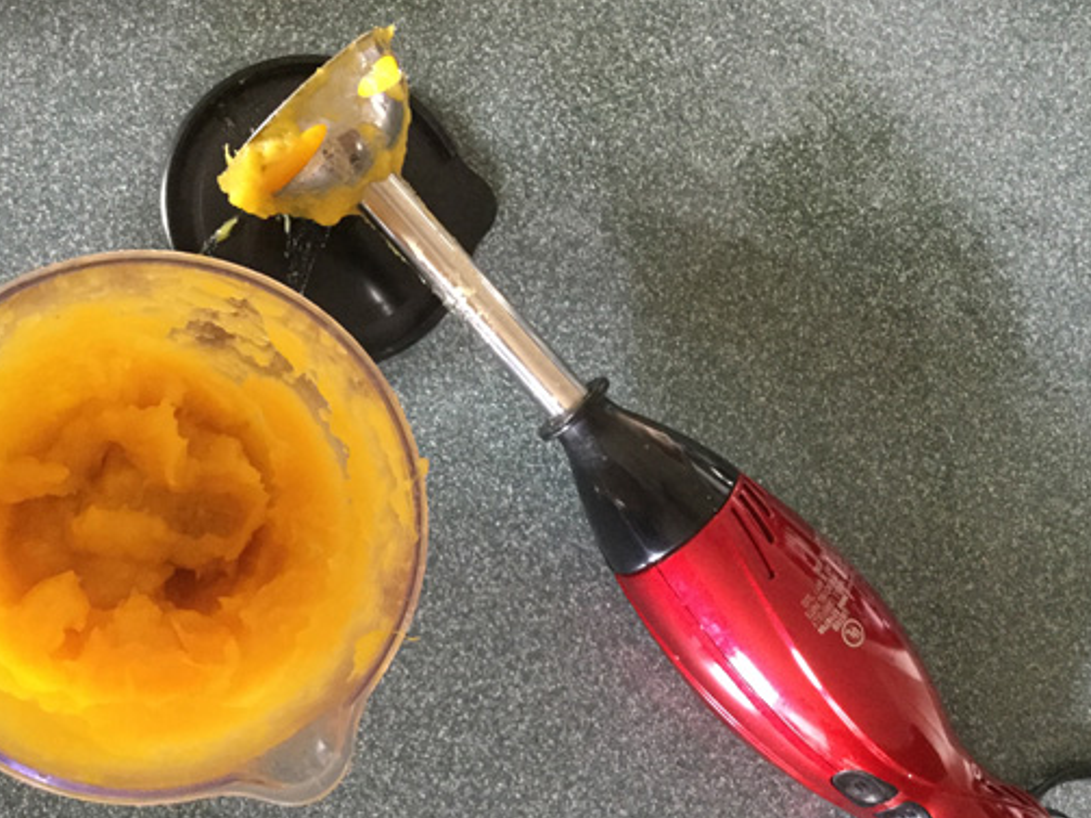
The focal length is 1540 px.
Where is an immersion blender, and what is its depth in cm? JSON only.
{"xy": [714, 558], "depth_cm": 52.6}
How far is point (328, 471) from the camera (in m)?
0.483
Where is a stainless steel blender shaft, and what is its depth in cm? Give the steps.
Location: (471, 294)
Edges: (371, 185), (573, 409)
Apparent size = sqrt((573 - 371)**2 + (409 - 185)**2) = 302 px
Physical size ~ 10.3 cm
Depth = focal length * physical size / apparent size = 1540 * 10.3 / 302 = 52.5 cm
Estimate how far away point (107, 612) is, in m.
0.463
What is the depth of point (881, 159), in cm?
60.4
